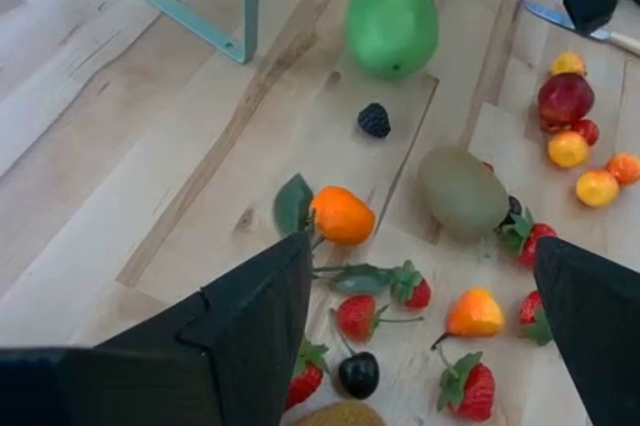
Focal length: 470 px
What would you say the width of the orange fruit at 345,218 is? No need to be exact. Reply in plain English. About 4 centimeters across.
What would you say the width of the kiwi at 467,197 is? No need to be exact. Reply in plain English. About 5 centimeters across.
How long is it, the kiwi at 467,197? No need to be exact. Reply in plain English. Maybe 7 centimeters.
